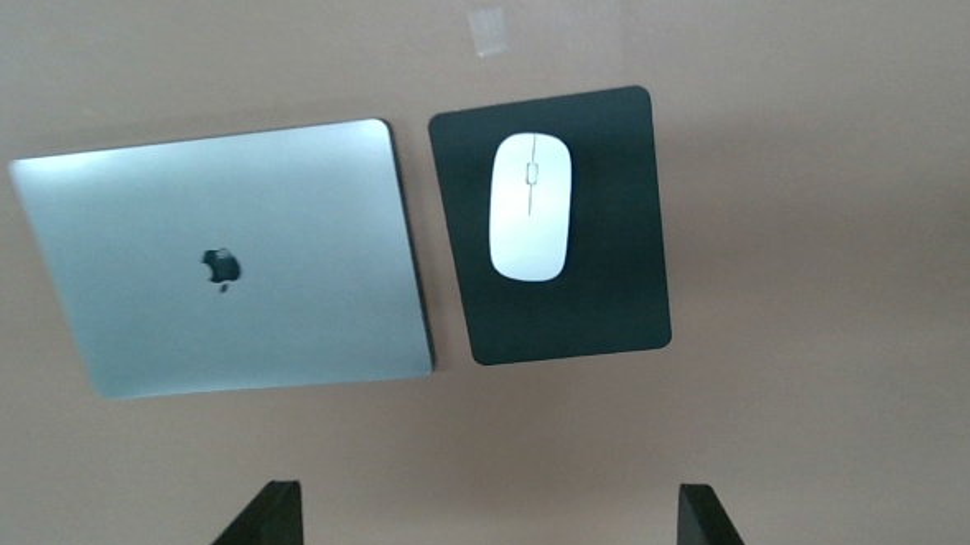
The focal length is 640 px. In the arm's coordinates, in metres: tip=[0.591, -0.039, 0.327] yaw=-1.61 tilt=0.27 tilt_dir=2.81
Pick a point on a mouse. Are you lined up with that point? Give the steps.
Mouse: at (532, 160)
Spot straight below the gripper: (552, 192)
Gap right in the picture ≈ -0.014 m
Gap up in the picture ≈ 0.022 m
Picture right, in the arm's axes = (cos(yaw), sin(yaw)) = (cos(-1.61), sin(-1.61)) = (-0.039, -0.999)
Picture up, in the arm's axes = (-sin(yaw), cos(yaw)) = (0.999, -0.039)
Move = gap right × picture right + gap up × picture up = -0.014 × (-0.039, -0.999) + 0.022 × (0.999, -0.039) = (0.023, 0.013) m
Target = tip + move = (0.591, -0.039) + (0.023, 0.013) = (0.614, -0.026) m
Distance to move = √(0.023² + 0.013²) = 0.026 m
Lined up (within 0.02 m)? 0.026 ≥ 0.02, so no
